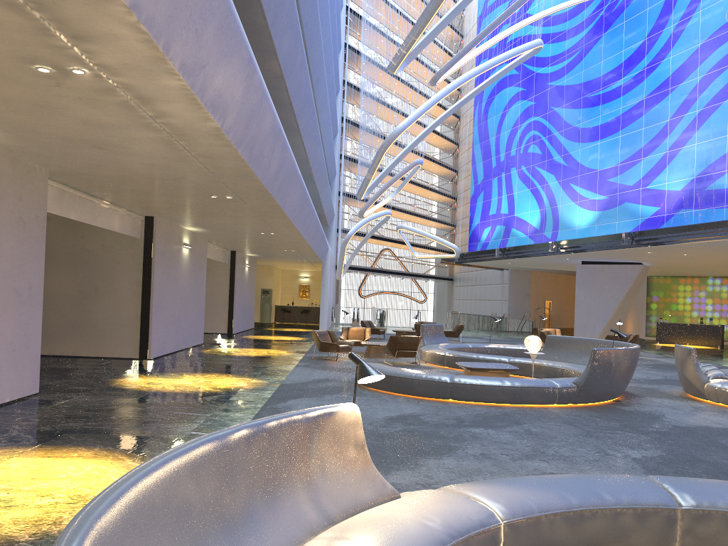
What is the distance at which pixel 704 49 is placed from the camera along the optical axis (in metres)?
23.8

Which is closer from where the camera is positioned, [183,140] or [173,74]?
[173,74]

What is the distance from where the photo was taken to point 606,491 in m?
4.27

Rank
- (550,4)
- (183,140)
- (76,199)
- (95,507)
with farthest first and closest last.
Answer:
(550,4), (76,199), (183,140), (95,507)

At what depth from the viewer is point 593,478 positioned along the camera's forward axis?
177 inches

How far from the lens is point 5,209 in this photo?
8.54 m

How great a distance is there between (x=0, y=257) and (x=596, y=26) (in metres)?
29.3

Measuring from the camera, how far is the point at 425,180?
54737 mm

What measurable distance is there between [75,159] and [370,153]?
55.6ft

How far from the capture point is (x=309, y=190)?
2995 cm

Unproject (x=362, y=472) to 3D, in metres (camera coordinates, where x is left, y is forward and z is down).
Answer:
(0.01, 3.87, 1.09)

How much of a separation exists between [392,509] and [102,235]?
13.4 metres

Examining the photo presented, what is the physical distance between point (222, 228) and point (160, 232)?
231cm

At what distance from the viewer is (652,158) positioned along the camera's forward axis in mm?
26140

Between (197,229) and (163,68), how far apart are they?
13170mm

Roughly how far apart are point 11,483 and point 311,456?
320 cm

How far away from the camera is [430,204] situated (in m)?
55.6

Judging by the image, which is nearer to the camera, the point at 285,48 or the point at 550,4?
the point at 285,48

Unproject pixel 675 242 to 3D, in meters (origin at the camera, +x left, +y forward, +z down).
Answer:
(-11.76, 23.82, -1.98)

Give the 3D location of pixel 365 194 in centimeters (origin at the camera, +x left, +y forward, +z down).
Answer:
(-8, 2841, -451)

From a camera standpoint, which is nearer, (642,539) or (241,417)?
(642,539)

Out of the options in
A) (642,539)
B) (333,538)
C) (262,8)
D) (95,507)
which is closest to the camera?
(95,507)

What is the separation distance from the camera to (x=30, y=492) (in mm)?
5048
